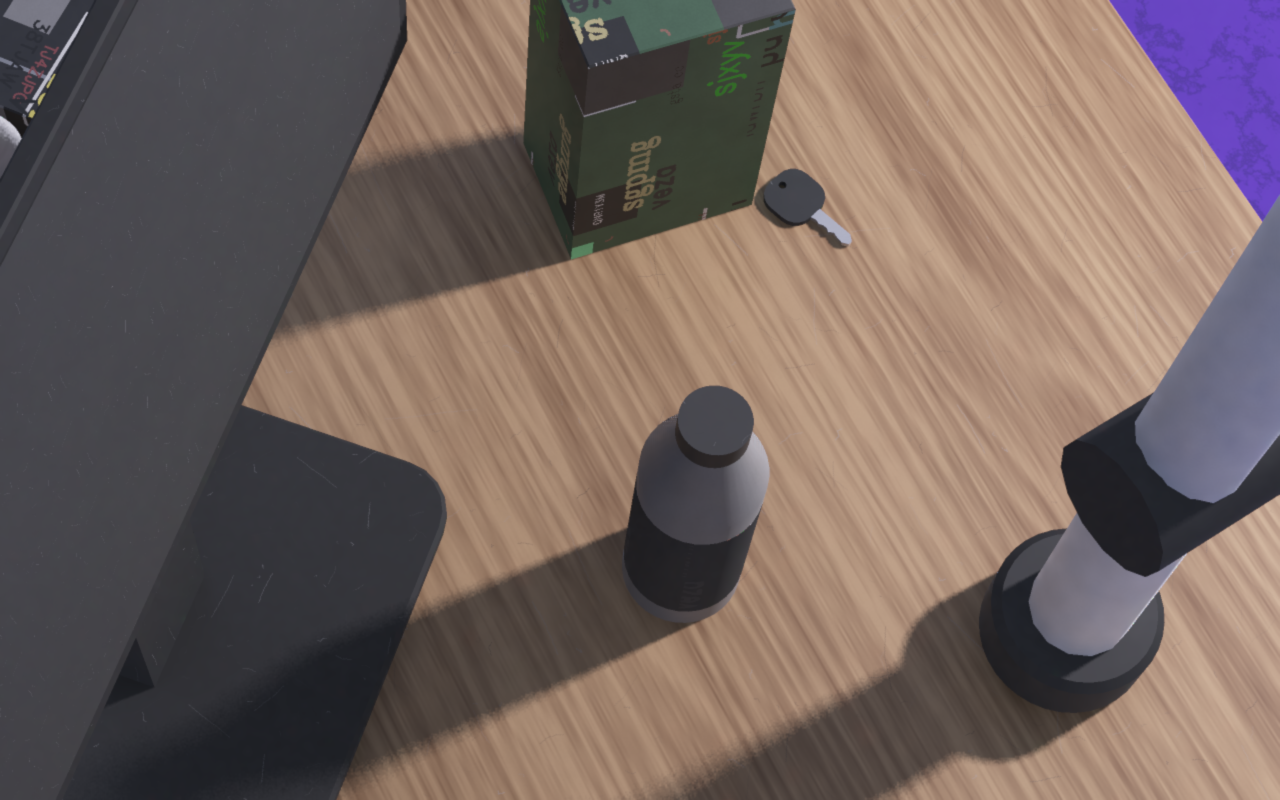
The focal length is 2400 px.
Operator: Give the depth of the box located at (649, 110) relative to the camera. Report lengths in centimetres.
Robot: 104.4
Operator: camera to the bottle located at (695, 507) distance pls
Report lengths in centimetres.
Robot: 96.4
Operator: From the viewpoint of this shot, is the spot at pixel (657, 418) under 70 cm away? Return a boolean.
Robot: False
